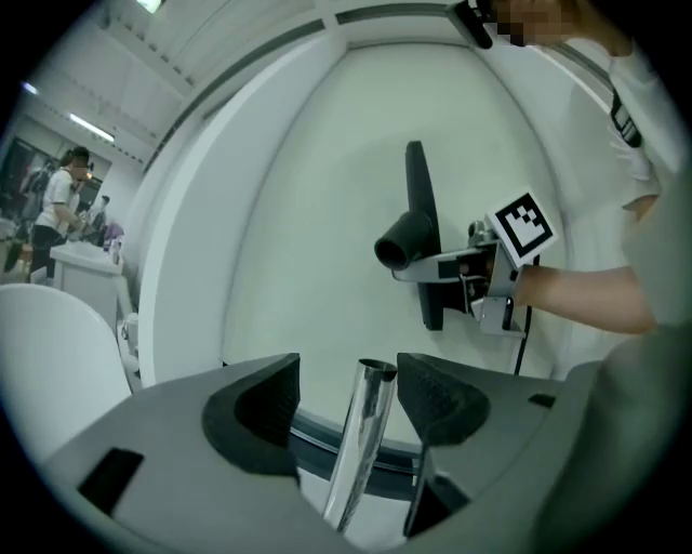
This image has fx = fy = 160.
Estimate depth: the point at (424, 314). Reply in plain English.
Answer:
From where the picture was taken, the point at (424, 314) is about 8.1 inches away.
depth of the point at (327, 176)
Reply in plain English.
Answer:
The z-distance from the camera to the point at (327, 176) is 13.3 inches.
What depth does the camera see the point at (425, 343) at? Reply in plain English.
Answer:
From where the picture was taken, the point at (425, 343) is about 9.0 inches away.
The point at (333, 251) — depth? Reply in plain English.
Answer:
In camera coordinates, the point at (333, 251) has a depth of 11.8 inches.
